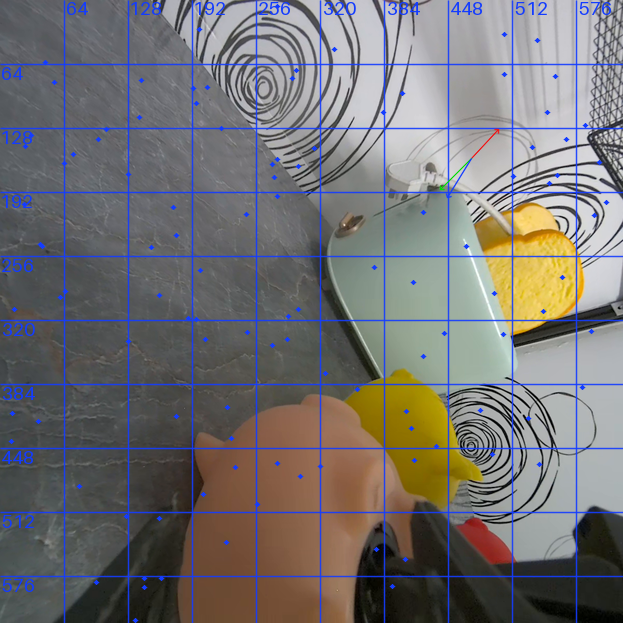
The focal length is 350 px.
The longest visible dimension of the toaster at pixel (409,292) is 22 cm.
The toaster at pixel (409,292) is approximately 15 cm in width.
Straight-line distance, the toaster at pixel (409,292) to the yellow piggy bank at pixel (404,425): 14 cm.
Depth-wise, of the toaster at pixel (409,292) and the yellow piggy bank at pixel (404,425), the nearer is the yellow piggy bank.
